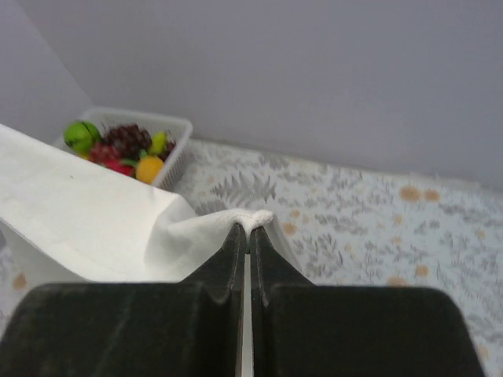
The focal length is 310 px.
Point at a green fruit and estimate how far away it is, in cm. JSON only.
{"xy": [81, 135], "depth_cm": 74.2}
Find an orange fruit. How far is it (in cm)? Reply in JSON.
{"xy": [149, 166], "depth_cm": 65.4}
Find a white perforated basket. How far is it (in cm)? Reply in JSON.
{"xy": [105, 118], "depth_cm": 80.9}
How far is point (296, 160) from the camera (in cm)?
73.0
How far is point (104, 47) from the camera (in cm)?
72.1
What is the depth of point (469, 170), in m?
0.602
